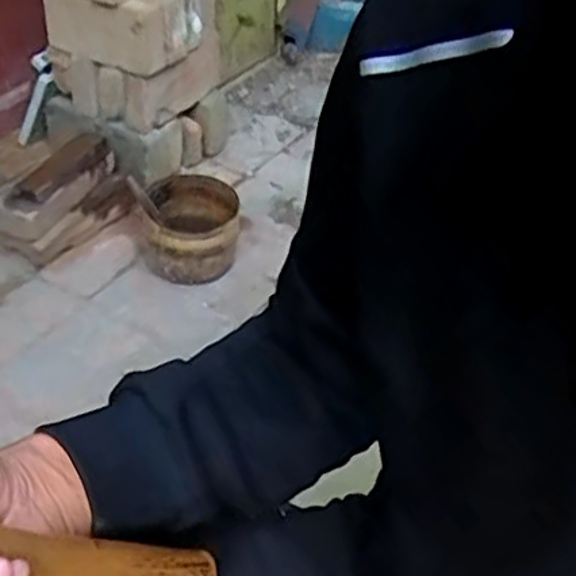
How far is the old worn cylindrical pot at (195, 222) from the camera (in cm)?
137.5
